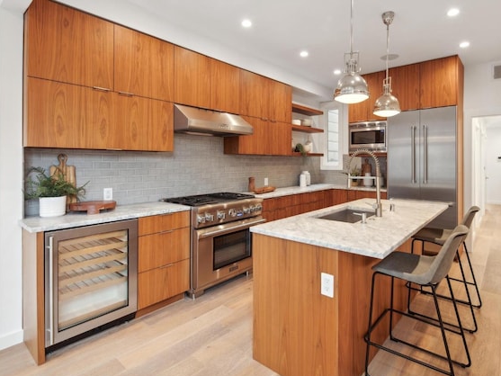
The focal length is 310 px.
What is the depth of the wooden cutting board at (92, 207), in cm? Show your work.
Endpoints: (68, 208), (116, 205)
True size ~ 38.8 cm
Apparent size = sqrt((116 - 68)**2 + (208 - 205)**2) = 48 px
Distance = focal length * true size / apparent size = 310 * 38.8 / 48 = 250.6 cm
